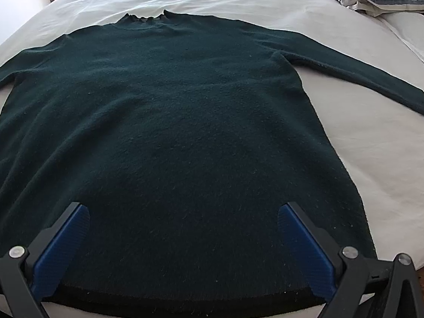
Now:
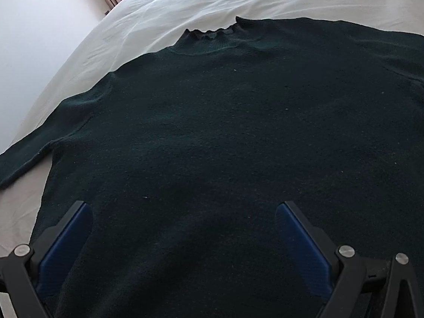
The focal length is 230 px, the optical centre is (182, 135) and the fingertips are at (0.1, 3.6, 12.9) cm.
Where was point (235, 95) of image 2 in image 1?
[154, 51]
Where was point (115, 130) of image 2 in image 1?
[68, 65]
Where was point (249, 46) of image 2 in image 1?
[168, 27]
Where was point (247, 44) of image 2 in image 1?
[167, 26]
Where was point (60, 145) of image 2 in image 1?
[23, 73]
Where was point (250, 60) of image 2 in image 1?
[167, 35]
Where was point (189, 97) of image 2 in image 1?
[122, 50]
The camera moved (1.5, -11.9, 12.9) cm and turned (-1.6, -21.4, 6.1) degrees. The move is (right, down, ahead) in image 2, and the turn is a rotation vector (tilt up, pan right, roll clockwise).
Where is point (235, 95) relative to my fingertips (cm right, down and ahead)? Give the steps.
In image 1: (154, 51)
Lens distortion: too large to triangulate
Depth ≈ 24.3 cm
Right of the camera ≈ 5.8 cm
Down from the camera ≈ -4.3 cm
From the fingertips = (right, down, depth) − fingertips = (5.8, -4.3, 24.3) − (0.1, 3.6, 12.9) = (5.7, -7.9, 11.4) cm
Between the fingers? no
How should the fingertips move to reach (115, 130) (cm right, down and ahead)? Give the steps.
In image 1: (68, 65)
Lens distortion: too large to triangulate
Depth ≈ 29.6 cm
Right of the camera ≈ -8.9 cm
Down from the camera ≈ -0.7 cm
From the fingertips = (right, down, depth) − fingertips = (-8.9, -0.7, 29.6) − (0.1, 3.6, 12.9) = (-9.0, -4.3, 16.7) cm
Between the fingers? no
